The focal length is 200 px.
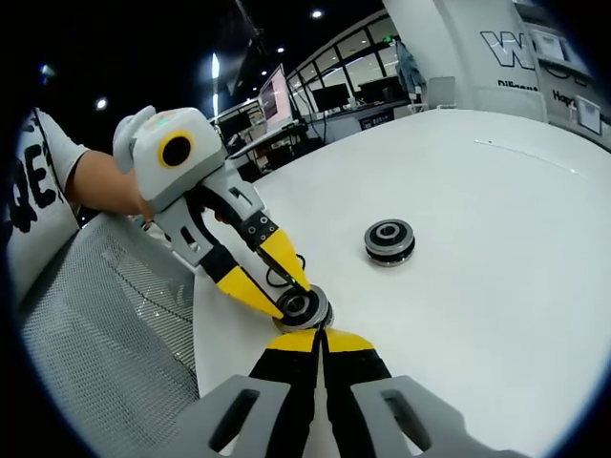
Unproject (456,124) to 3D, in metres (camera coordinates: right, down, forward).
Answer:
(0.437, -0.340, 0.439)

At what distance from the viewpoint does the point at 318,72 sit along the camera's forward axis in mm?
3642

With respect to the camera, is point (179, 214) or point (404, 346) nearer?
point (404, 346)

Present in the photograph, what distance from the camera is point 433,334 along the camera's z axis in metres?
0.096

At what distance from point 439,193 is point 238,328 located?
258 millimetres

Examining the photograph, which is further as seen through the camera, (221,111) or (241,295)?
(221,111)

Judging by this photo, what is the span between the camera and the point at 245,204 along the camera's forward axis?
0.150m

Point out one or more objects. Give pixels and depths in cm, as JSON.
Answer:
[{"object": "small metal wheel", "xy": [303, 307], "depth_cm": 12.9}]

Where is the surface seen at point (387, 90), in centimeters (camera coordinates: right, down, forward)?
(87.3, -174.3, 186.8)

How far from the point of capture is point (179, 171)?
12.0 centimetres

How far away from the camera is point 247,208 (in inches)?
5.83

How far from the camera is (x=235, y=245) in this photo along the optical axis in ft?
0.936

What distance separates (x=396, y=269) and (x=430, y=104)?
8.172 ft

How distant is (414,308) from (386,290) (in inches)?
1.06

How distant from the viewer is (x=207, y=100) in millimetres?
3467

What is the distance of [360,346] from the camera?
0.280 feet

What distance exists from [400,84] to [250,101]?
12.624 ft

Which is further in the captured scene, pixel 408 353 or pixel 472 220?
pixel 472 220
